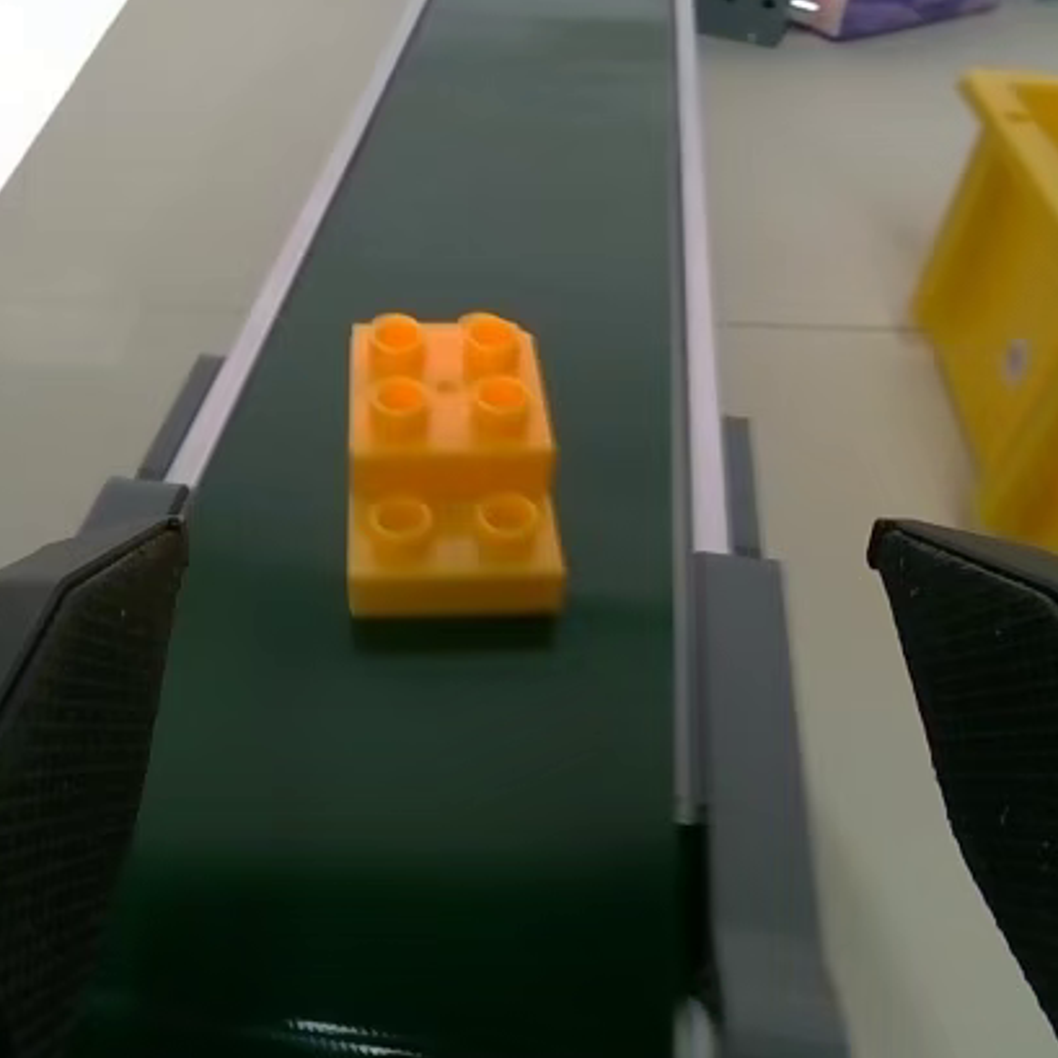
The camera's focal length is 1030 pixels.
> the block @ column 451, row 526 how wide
~3.0 cm
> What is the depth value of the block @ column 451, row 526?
~15.2 cm
